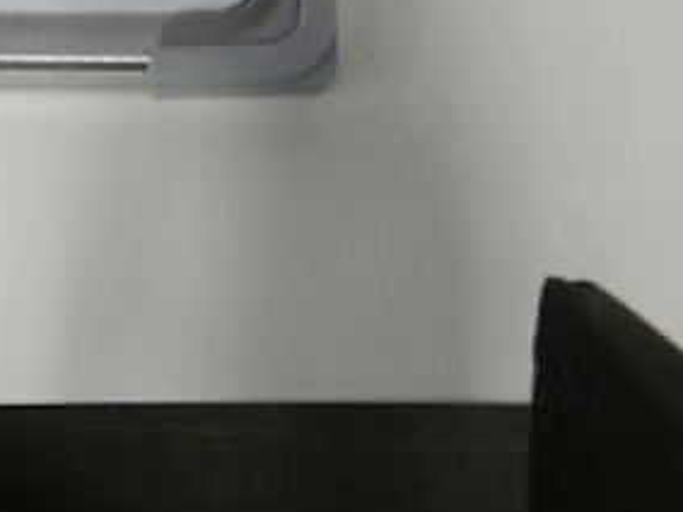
camera to the spot at [626, 129] distance pls
A rough figure will do.
Answer:
310 millimetres
From the viewpoint of this shot, is the spot at [640, 80] under 240 millimetres away?
Answer:
nope
Please verify whether the lens is less than 390 millimetres from the spot at [92, 184].
Answer:
yep
Distance of the spot at [206, 489] from camera < 2000 millimetres?
Answer:
yep
Camera distance of the spot at [1, 334]? A rough figure will do.
Answer:
289 millimetres
The spot at [223, 368] is how far from the camera? A rough figure will do.
Answer:
294 millimetres
What distance is the spot at [650, 3] from the camera at? A rough figure will do.
Answer:
314 millimetres
I want to know how far the spot at [650, 3] is from the spot at [626, 129]. A rough figure will do.
Answer:
34 millimetres
